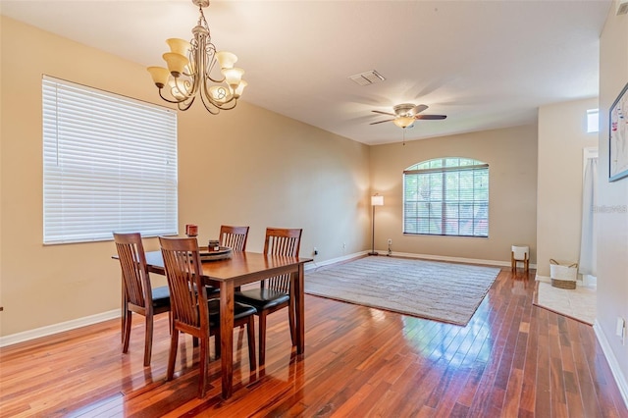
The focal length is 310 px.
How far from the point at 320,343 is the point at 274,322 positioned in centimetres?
70

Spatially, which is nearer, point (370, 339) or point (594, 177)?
point (370, 339)

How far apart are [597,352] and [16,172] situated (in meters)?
5.05

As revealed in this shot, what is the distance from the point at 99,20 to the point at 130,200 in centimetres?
170

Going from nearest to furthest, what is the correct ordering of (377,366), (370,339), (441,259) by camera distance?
(377,366), (370,339), (441,259)

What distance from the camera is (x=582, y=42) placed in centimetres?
296

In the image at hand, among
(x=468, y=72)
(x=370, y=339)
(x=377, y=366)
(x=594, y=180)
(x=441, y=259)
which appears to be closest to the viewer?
(x=377, y=366)

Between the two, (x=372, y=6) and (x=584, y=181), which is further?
(x=584, y=181)

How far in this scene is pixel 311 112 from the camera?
5.24 m

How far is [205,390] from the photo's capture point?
1.96 m

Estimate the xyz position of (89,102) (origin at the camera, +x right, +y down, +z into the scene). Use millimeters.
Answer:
(-2227, -1058, 3127)

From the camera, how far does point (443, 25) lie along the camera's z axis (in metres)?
2.69

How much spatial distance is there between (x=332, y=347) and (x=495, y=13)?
3040mm

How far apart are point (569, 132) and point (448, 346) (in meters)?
4.00

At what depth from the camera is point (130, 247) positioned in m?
2.29

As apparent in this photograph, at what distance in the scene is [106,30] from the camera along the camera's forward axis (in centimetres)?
283

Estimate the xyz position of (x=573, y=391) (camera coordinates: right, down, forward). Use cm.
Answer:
(166, 117, 202)

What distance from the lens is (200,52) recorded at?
2.49m

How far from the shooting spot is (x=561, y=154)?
4.69 metres

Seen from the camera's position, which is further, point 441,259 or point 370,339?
point 441,259

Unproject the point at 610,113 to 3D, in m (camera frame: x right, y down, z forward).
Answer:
(2.36, -0.76, 2.50)

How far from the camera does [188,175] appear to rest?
3.95m

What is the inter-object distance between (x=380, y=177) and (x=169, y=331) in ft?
20.2
